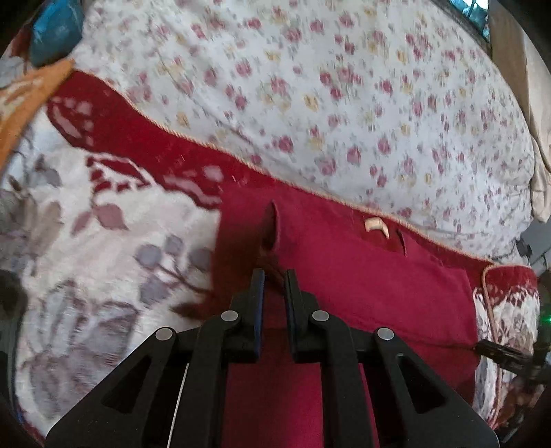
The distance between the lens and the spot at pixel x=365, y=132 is 292 mm.
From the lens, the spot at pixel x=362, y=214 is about 332 mm away.
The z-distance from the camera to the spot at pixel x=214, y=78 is 261 mm.
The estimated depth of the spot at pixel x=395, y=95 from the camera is 267 mm.
